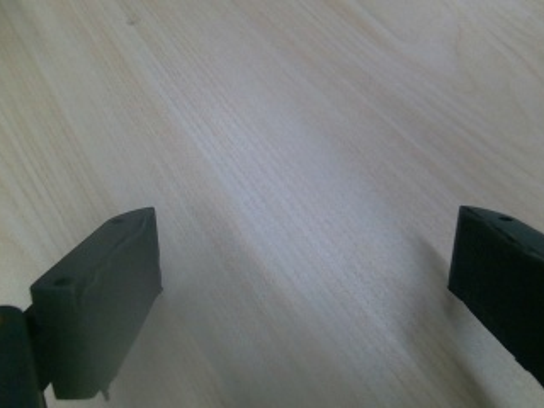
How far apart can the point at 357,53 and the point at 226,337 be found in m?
0.113

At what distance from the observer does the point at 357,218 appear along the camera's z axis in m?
0.115

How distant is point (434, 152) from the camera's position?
4.86 inches

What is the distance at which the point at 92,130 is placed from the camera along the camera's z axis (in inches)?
5.24

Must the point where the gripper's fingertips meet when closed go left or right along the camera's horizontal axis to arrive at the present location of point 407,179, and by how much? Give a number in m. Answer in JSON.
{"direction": "right", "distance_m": 0.035}

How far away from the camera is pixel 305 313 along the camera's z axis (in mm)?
104

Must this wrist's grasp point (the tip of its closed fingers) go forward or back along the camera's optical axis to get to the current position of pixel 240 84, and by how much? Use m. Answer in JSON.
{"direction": "forward", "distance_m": 0.026}

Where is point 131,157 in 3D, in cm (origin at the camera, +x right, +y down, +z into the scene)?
(-4.8, -1.6, 12.8)

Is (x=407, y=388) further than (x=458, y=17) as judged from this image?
No

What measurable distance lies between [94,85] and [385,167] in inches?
4.43

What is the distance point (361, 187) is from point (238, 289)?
50 millimetres

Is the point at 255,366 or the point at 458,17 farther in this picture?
the point at 458,17

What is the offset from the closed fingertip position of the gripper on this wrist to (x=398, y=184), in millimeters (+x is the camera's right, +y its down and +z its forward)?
(32, -13, 7)

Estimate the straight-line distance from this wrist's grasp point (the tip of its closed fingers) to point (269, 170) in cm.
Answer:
2.3

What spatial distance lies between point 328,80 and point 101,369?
11.6 cm

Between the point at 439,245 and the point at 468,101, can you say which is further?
the point at 468,101

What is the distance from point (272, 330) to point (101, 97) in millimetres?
106

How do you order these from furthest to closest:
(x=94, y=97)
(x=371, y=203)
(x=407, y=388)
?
(x=94, y=97) > (x=371, y=203) > (x=407, y=388)

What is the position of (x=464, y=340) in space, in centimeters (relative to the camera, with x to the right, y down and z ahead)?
(5.2, 3.7, 10.0)

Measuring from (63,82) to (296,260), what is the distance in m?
0.114

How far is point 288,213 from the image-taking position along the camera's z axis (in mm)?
117

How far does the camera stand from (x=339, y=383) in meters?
0.097

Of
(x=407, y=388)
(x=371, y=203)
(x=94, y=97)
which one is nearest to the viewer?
(x=407, y=388)

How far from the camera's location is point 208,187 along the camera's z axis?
0.399ft

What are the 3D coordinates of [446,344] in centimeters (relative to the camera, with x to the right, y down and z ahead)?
(4.7, 3.8, 10.0)

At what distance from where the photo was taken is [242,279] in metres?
0.109

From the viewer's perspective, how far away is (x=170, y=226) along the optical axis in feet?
0.383
